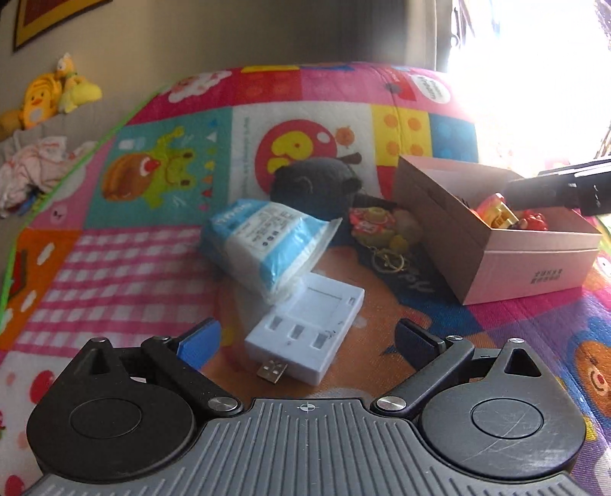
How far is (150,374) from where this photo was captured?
77mm

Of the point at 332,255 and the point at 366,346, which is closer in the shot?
the point at 366,346

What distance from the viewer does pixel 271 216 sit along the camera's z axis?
22.5 centimetres

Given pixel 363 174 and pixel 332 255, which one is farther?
pixel 363 174

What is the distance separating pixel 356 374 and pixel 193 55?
1.27 meters

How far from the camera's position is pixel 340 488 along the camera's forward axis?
3.6cm

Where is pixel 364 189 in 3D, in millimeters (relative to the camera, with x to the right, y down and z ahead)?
(78, -85, 372)

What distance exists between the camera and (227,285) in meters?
0.23

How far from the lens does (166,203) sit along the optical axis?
32.3cm

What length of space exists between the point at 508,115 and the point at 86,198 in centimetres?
74.9

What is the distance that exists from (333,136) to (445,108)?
21.4cm

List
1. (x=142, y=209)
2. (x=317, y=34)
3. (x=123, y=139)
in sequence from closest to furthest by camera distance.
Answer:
1. (x=142, y=209)
2. (x=123, y=139)
3. (x=317, y=34)

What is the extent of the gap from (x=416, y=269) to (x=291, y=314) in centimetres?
13.3

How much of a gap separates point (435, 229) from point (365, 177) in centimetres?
15.7

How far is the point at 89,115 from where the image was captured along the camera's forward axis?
0.75 metres

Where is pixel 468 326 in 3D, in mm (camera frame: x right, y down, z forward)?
(122, 56, 185)

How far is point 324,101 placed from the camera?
1.227 feet

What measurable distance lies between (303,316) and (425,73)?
1.738 ft

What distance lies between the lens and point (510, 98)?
438 millimetres

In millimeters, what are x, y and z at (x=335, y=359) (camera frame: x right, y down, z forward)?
(18, 67, 167)

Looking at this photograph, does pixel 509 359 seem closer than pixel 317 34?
Yes

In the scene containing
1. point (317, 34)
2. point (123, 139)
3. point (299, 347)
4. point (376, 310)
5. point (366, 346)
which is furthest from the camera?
point (317, 34)

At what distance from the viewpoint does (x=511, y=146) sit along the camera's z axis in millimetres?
412
